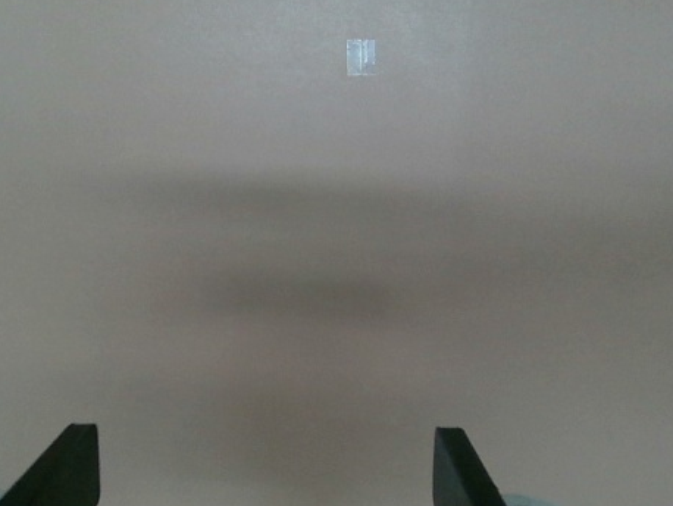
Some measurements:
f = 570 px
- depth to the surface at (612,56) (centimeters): 48.2
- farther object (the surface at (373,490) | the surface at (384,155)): surface at (373,490)
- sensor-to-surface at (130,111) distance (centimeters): 49.3
